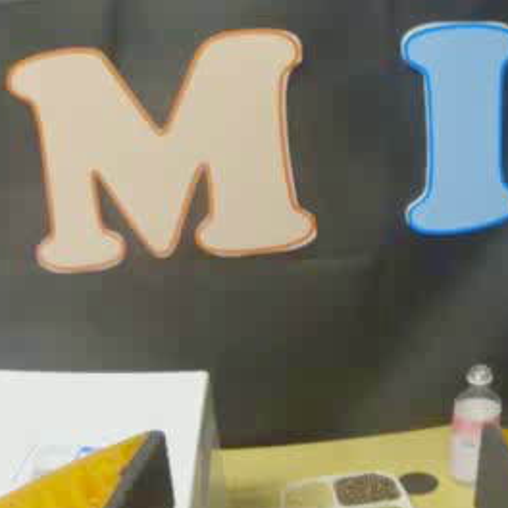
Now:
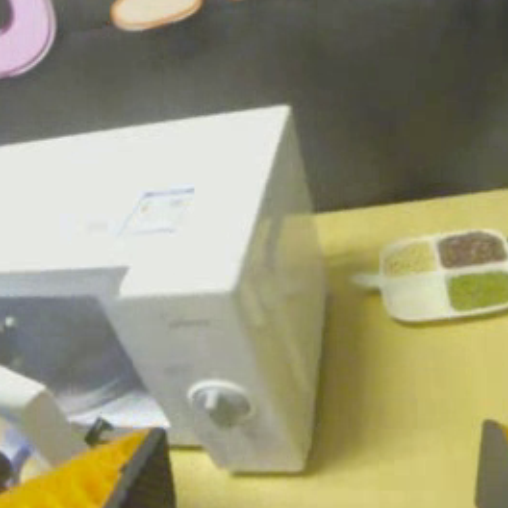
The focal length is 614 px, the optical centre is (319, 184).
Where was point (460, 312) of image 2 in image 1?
out of view
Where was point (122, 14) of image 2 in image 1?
[45, 254]
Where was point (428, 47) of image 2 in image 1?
[330, 308]
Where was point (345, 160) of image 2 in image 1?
[245, 406]
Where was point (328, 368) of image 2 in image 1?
out of view
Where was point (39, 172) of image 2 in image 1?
out of view
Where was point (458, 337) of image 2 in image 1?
out of view
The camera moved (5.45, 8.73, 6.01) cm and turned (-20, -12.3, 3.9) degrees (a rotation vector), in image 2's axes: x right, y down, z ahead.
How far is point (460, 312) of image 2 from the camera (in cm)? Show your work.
Same point in image 1: out of view, so can't triangulate
Depth ≈ 60.7 cm
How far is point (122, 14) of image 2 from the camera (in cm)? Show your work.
Same point in image 1: (45, 254)
Lens distortion: too large to triangulate
Depth ≈ 69.9 cm
